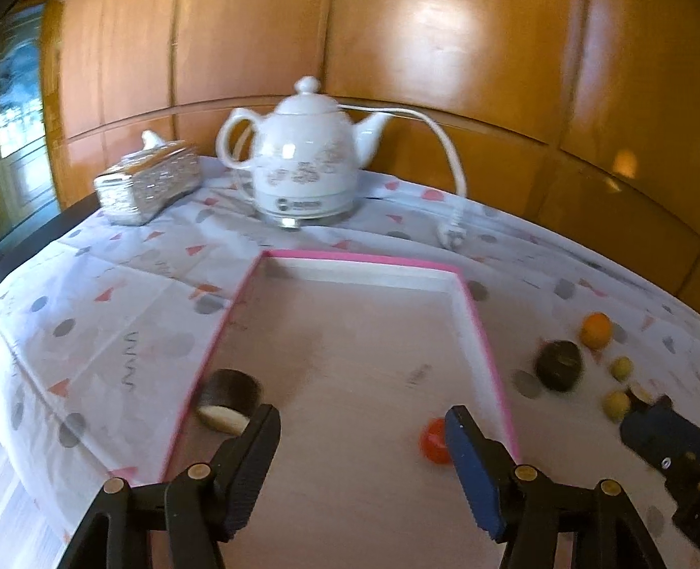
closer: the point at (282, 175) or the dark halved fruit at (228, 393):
the dark halved fruit at (228, 393)
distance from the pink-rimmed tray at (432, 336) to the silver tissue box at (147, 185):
47 cm
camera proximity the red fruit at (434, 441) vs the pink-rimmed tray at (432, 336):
the red fruit
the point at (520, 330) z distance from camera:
27 cm
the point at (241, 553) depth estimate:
11 cm
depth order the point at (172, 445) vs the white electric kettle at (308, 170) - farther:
the white electric kettle at (308, 170)
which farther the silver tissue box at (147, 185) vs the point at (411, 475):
the silver tissue box at (147, 185)
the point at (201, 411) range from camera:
15 cm
